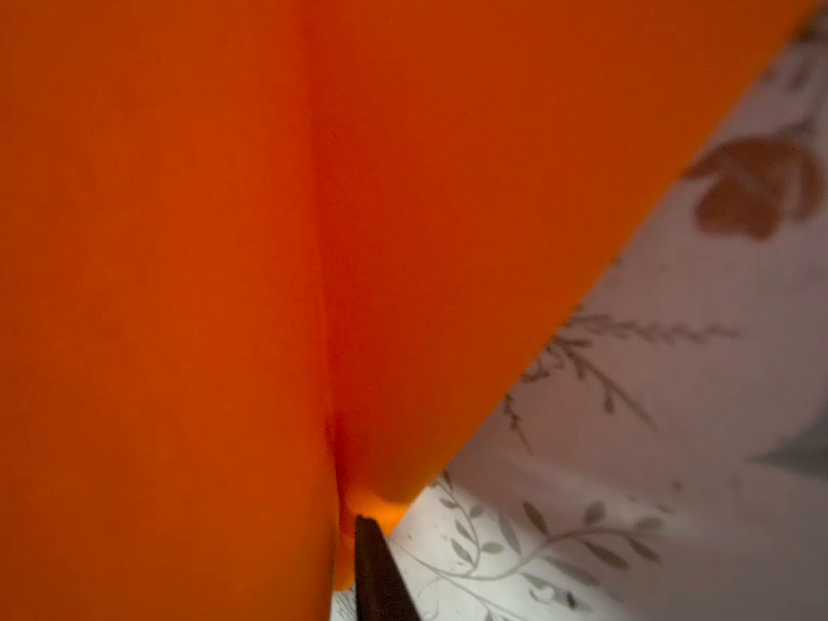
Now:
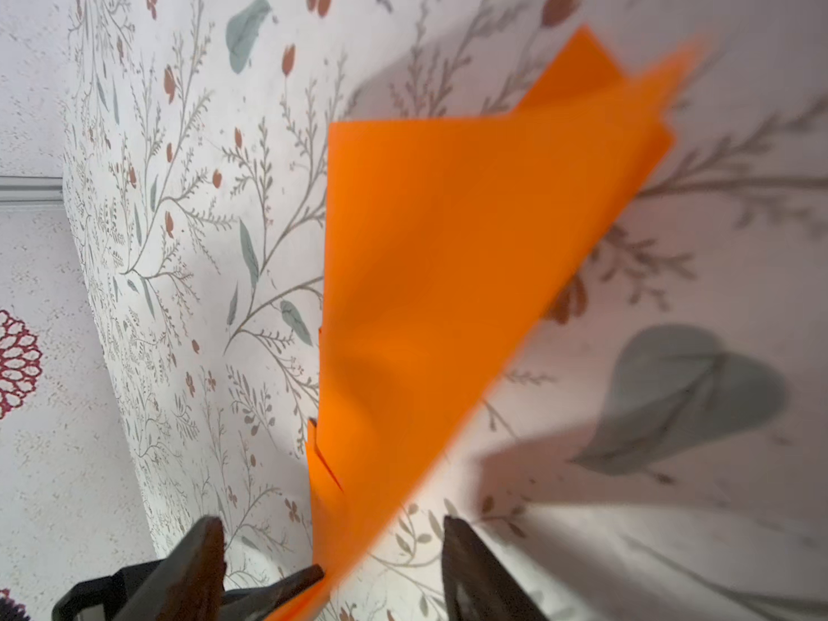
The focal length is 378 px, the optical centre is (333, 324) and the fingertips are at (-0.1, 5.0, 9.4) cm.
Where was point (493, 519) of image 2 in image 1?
[602, 532]
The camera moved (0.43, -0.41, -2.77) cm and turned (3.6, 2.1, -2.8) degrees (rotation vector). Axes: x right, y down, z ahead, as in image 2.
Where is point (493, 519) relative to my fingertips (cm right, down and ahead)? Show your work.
Match in image 1: (602, 532)
Lens distortion: small
Without the rotation = (602, 532) rotated by (-3.6, -2.1, 2.8) degrees = (580, 571)
Disparity in x = 580 - 493 = 87 px
Pixels from centre = 580 - 333 = 247 px
Depth = (focal length · move right - pixels from centre · move ahead) / disparity = (378 · 0.43 - 247 · (-2.77)) / 87 = (162.54 - (-684.19)) / 87 = 846.73 / 87 = 9.7 cm
Right of the camera ≈ 4.1 cm
Down from the camera ≈ 4.7 cm
From the fingertips = (right, down, depth) - fingertips = (4.1, 4.7, 9.7) - (-0.1, 5.0, 9.4) = (4.2, -0.3, 0.3) cm
If I closed now, would that point be between the fingertips? maybe
